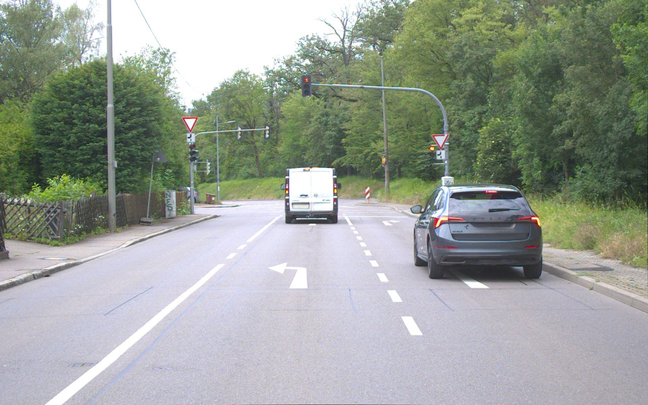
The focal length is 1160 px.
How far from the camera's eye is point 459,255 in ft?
55.0

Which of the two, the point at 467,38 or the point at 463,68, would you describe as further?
the point at 463,68

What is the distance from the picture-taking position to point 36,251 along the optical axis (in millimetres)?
25840

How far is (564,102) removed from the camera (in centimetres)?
4257

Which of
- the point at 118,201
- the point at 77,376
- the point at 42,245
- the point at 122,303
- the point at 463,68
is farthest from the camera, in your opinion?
the point at 463,68

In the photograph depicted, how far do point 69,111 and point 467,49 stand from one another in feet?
96.9

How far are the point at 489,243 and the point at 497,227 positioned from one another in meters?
0.25

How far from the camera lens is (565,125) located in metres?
47.9

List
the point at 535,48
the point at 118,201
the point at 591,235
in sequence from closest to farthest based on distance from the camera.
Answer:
the point at 591,235, the point at 118,201, the point at 535,48

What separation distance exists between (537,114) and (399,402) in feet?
135

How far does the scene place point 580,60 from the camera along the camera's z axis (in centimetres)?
4296

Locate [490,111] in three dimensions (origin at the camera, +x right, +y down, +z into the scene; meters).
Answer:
(8.80, -4.48, 60.40)

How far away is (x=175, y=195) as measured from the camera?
1815 inches

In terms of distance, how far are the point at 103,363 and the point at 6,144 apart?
92.8ft

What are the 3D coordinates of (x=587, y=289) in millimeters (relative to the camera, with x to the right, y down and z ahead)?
(3761, 1278, 16383)

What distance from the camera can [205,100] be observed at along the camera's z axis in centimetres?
5346

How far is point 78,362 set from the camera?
10006mm

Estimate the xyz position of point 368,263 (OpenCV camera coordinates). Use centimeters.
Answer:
(87, 120, 2141)

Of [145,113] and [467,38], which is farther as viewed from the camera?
[467,38]

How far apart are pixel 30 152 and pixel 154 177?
432 cm

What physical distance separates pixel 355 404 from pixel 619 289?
777 cm

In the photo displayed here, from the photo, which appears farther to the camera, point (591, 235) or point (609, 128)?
point (609, 128)

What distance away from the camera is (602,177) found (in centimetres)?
4111
